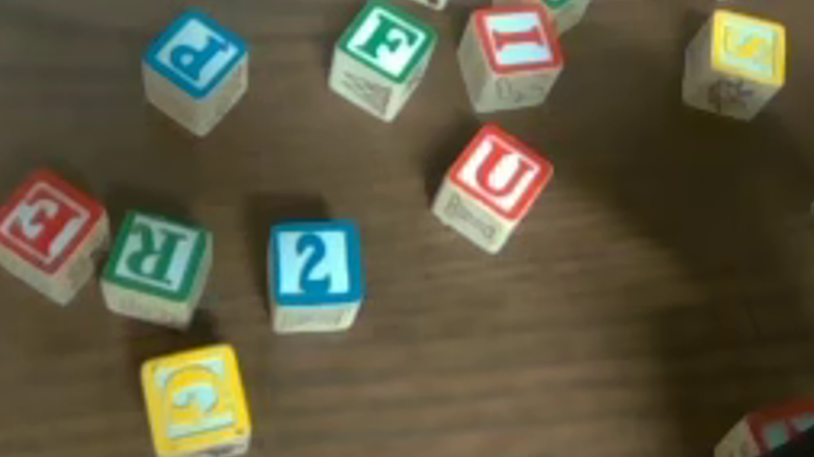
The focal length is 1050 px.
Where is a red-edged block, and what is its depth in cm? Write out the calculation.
Pixel: (46, 233)
Edge pixels: (4, 206), (94, 262)
Apparent span = √((94 − 4)² + (262 − 206)²) = 106 px
True span ≈ 3.6 cm
Depth = focal length × true span / apparent span = 1050 × 3.6 / 106 = 35.7 cm
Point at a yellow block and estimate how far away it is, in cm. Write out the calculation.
Pixel: (197, 403)
Edge pixels: (184, 351), (205, 449)
Apparent span = √((205 − 184)² + (449 − 351)²) = 100 px
True span ≈ 3.1 cm
Depth = focal length × true span / apparent span = 1050 × 3.1 / 100 = 32.5 cm
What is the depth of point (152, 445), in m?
0.351
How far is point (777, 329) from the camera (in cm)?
39.3
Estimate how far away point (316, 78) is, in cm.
42.5
